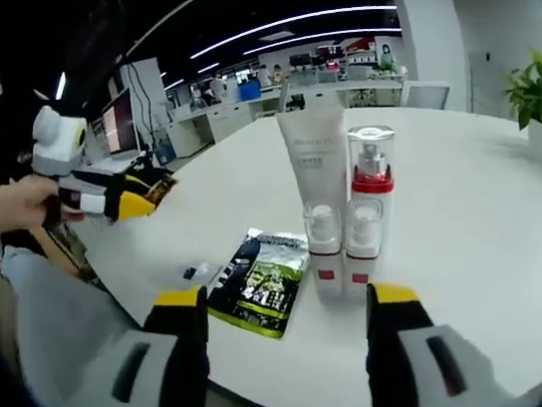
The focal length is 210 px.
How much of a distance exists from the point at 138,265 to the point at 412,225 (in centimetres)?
48.6

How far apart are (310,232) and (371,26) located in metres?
5.822

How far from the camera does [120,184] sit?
0.796 ft

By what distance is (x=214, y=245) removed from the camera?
1.121 feet

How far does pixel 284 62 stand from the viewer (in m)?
4.613

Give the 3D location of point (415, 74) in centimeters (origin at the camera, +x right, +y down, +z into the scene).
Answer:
(167.6, -150.8, 166.0)

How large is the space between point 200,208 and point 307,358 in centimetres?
38.3

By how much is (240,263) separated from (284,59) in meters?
5.775

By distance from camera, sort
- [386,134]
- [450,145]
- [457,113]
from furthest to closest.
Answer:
[457,113] > [450,145] > [386,134]

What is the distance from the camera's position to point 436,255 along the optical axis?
7.95 inches

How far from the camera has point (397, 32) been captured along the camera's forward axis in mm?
3120

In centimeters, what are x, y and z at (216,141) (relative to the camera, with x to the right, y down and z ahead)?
(-84.7, -94.8, 305.4)

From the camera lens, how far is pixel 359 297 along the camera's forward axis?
0.635 feet

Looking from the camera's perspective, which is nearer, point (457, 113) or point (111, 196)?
point (111, 196)

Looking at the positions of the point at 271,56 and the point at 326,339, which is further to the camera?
the point at 271,56

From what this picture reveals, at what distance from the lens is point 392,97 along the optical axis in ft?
10.941

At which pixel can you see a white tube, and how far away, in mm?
[311, 168], 185 mm

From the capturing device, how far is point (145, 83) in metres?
3.394
